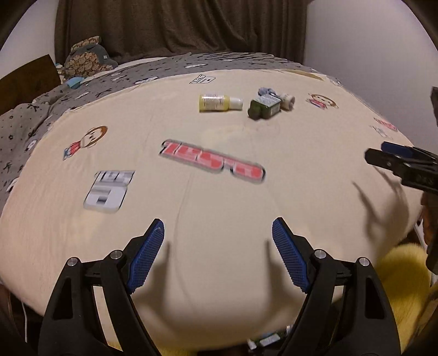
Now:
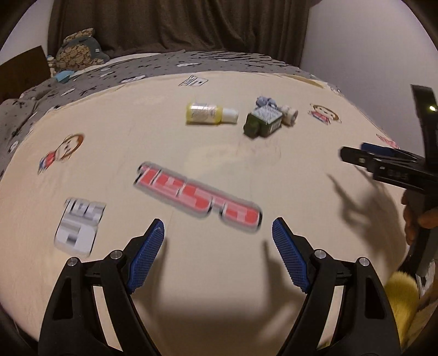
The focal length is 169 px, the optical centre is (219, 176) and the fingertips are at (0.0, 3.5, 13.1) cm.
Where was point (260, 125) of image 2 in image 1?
[261, 109]
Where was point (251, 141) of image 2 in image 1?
[255, 122]
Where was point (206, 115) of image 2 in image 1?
[216, 103]
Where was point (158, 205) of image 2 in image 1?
[180, 167]
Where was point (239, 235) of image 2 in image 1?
[247, 185]
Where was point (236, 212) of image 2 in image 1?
[244, 169]
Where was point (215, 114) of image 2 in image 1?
[223, 101]
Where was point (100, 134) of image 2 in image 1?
[122, 125]
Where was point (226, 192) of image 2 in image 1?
[235, 156]
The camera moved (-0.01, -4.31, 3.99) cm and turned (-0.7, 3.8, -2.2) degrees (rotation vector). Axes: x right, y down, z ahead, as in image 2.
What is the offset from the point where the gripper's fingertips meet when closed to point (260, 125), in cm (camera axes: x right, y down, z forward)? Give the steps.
Match in image 1: (261, 109)
Lens distortion: too large to triangulate
Estimated depth: about 23.5 cm
Right of the camera: about 6.0 cm
Down from the camera: about -7.5 cm
Offset = (right, down, depth) - fingertips = (6.0, -7.5, 23.5) - (0.0, 3.5, 13.1) = (6.0, -11.0, 10.4) cm
If I closed now, would that point be between the fingertips? no
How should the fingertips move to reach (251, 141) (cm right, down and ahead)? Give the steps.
Match in image 1: (255, 122)
Lens distortion: too large to triangulate
Estimated depth: about 23.3 cm
Right of the camera: about 4.5 cm
Down from the camera: about -5.0 cm
Offset = (right, down, depth) - fingertips = (4.5, -5.0, 23.3) - (0.0, 3.5, 13.1) = (4.5, -8.5, 10.2) cm
If I closed now, would that point be between the fingertips? no
